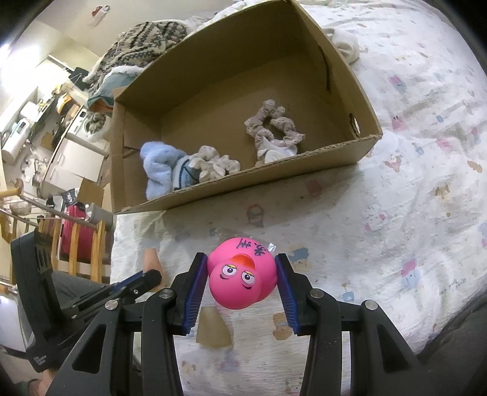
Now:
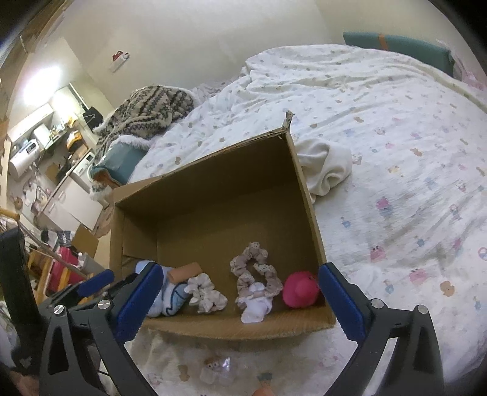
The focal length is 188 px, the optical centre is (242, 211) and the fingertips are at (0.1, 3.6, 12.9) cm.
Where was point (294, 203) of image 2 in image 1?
[306, 68]
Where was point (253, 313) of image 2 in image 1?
[278, 154]
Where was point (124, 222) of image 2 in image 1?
[125, 116]
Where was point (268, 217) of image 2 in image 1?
[279, 81]
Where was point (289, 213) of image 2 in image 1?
[301, 76]
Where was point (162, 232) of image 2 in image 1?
[167, 122]
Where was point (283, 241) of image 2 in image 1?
[299, 99]
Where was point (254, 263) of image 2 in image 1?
[271, 120]
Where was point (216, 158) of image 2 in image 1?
[220, 26]
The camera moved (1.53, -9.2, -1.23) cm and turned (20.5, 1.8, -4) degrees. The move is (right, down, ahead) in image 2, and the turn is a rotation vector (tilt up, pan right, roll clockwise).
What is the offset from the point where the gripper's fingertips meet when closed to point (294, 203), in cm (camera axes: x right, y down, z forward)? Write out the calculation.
Match in image 1: (306, 68)
Lens distortion: too large to triangulate
Depth by eye ~ 24.9 cm
Right of the camera ~ 7.1 cm
Down from the camera ~ -1.0 cm
From the fingertips = (right, down, depth) - fingertips = (7.1, -1.0, 24.9) - (0.1, 3.6, 12.9) = (7.0, -4.6, 12.0) cm
If I closed now, would that point be between the fingertips? no
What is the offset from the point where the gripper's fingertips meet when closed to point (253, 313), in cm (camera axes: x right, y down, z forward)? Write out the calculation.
Match in image 1: (278, 154)
Lens distortion: too large to triangulate
Depth by eye ~ 17.1 cm
Right of the camera ~ 1.2 cm
Down from the camera ~ 10.4 cm
From the fingertips = (right, down, depth) - fingertips = (1.2, 10.4, 17.1) - (0.1, 3.6, 12.9) = (1.1, 6.8, 4.2) cm
If I closed now, would that point be between the fingertips? no
